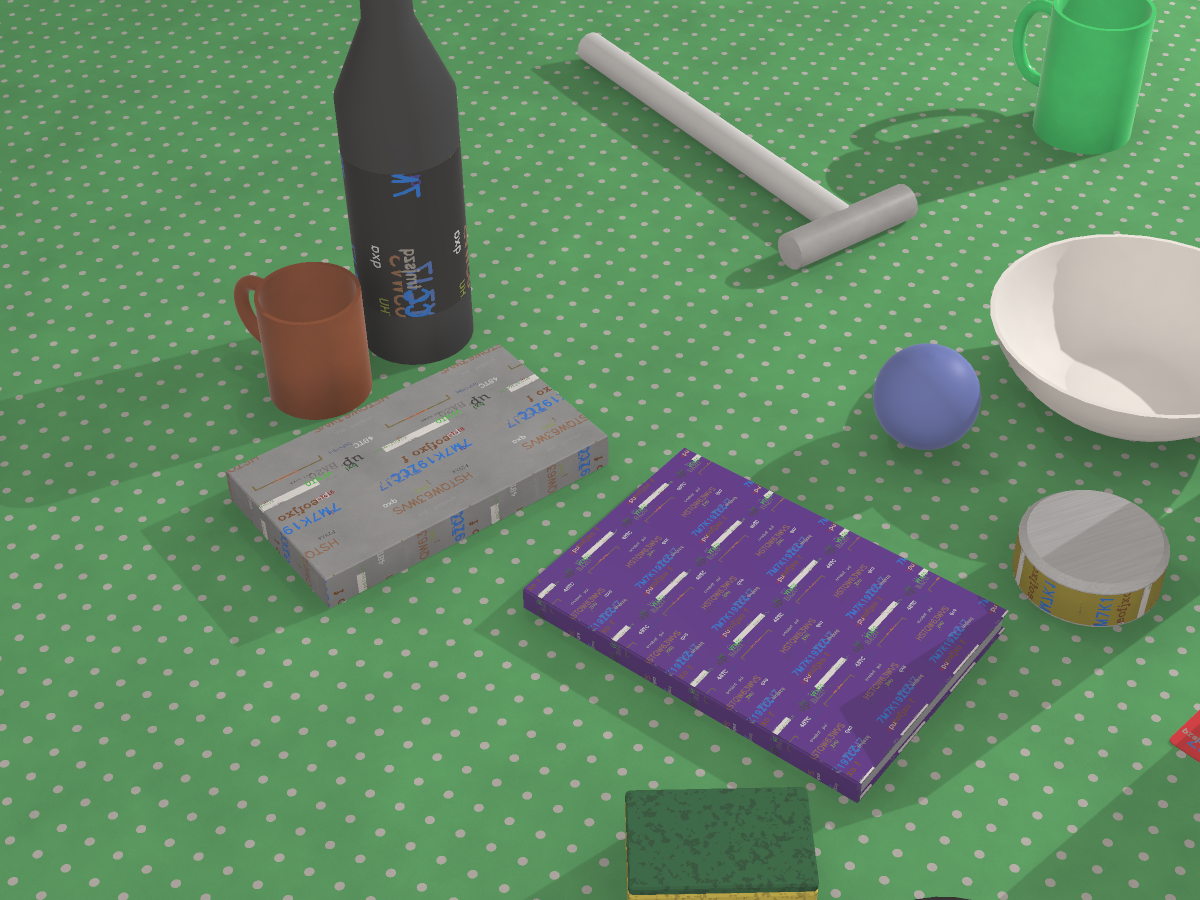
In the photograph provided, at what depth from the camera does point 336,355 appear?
3.739ft

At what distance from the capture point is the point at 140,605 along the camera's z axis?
3.428 feet

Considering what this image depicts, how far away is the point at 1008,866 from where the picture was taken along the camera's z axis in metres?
0.902

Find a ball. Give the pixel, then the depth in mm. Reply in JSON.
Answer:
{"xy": [927, 396], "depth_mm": 1094}

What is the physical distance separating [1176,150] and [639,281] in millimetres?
452

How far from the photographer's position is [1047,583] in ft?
3.328

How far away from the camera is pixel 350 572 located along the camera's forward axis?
3.394 ft

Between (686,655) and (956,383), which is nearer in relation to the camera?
(686,655)

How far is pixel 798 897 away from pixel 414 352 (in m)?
0.494

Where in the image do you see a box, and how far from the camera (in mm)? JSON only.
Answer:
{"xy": [415, 472], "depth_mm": 1092}

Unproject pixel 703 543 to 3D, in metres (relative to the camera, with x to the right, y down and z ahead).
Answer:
(0.061, 0.055, 1.056)

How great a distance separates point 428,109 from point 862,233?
1.183 ft

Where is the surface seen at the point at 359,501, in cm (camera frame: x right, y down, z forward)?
(-14.3, 3.1, 107.3)

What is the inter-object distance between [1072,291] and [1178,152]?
25.5 cm

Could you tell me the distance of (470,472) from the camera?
3.580 feet

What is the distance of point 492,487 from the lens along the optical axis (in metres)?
1.081

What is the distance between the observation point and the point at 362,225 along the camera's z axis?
1.147 meters

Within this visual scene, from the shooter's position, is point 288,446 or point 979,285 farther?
point 979,285

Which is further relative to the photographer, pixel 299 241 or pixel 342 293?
pixel 299 241
